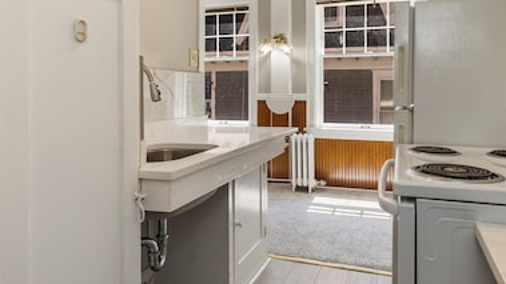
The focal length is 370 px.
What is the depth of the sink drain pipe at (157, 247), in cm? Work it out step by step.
Endpoints: (159, 217), (155, 271)
True size: about 22.6 cm
Apparent size = sqrt((159 - 155)^2 + (271 - 217)^2) = 54 px
Distance = focal length * true size / apparent size = 370 * 22.6 / 54 = 154.9 cm
